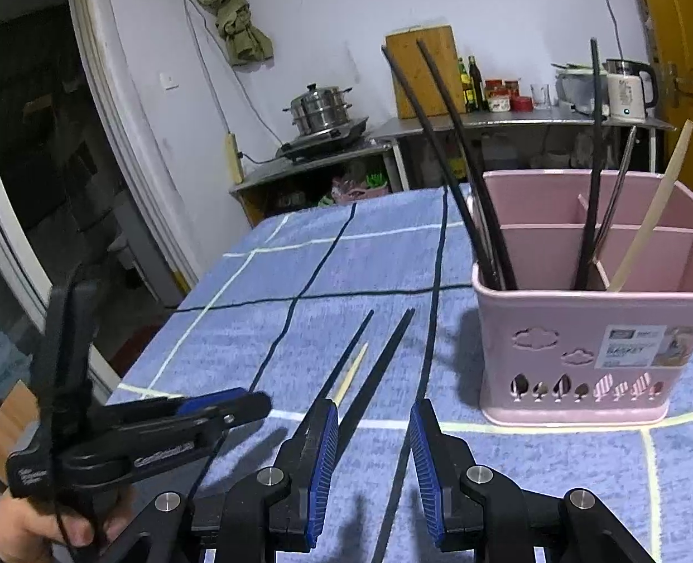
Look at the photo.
In this image, the depth of the pink plastic utensil holder at (594, 352) is roughly 0.146 metres.
A string stretched from pixel (109, 217) to the pink plastic utensil holder at (594, 352) would measure 3.611 metres.
The actual distance between pixel (198, 289) and pixel (170, 332) is close to 0.110 metres.
